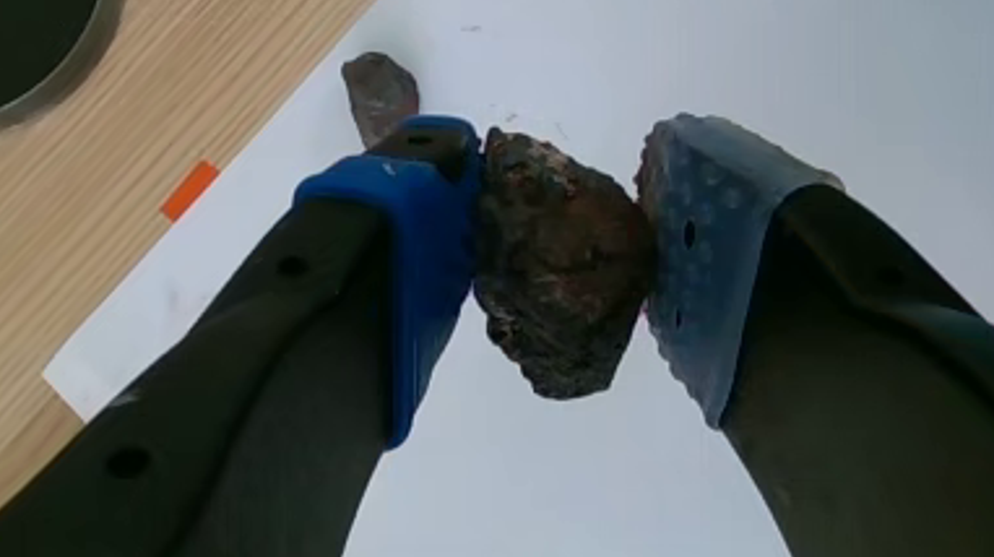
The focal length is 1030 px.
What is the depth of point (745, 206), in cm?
11.8
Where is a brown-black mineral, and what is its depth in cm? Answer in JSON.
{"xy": [563, 271], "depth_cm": 13.9}
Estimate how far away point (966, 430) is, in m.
0.083
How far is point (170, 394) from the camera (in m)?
0.083
